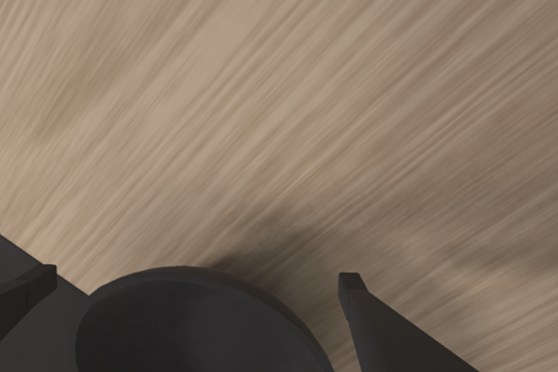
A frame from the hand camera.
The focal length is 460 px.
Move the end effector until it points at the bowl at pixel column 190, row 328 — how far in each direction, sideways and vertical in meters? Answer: Left by 0.009 m and down by 0.033 m.
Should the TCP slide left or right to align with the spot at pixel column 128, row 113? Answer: Left.
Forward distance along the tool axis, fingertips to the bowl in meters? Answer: Around 0.038 m.
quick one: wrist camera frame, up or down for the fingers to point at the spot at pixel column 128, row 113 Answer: Up.
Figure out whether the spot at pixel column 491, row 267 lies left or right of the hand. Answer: Right.
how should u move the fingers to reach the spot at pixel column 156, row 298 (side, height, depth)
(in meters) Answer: Left by 0.021 m, down by 0.020 m and forward by 0.034 m.
